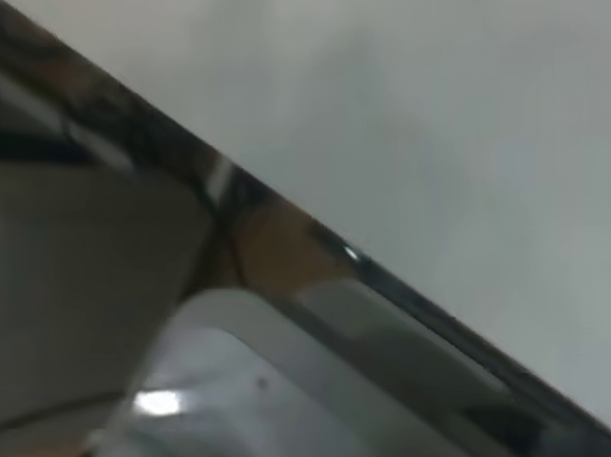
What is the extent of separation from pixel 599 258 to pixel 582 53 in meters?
0.068

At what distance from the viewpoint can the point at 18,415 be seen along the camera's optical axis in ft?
4.085

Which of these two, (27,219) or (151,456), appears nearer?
(151,456)

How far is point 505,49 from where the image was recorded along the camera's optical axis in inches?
14.23

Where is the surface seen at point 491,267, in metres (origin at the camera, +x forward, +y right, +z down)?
(0.362, 0.064, 0.013)

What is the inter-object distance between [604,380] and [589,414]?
0.013 metres

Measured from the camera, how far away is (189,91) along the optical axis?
42.6 cm

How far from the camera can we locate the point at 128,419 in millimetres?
835

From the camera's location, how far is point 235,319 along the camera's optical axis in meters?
0.806

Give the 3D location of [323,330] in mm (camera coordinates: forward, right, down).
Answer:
(827, 13, 79)

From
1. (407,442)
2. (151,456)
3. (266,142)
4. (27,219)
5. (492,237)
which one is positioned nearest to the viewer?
(492,237)

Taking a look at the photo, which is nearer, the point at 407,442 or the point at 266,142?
the point at 266,142

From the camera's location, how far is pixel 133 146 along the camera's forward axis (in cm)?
133.6

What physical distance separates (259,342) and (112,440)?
0.149 metres

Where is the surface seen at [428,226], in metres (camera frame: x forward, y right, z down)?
(0.374, 0.043, -0.001)

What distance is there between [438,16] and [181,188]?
99.2 cm

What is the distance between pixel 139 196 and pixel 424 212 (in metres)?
0.932

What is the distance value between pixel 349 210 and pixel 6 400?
91.3 centimetres

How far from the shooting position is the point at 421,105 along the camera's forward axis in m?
0.377

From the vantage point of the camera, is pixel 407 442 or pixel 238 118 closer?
pixel 238 118

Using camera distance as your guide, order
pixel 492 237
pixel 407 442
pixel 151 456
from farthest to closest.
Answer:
1. pixel 151 456
2. pixel 407 442
3. pixel 492 237

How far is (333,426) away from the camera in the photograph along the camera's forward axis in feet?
2.451

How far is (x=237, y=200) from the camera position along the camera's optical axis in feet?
4.781
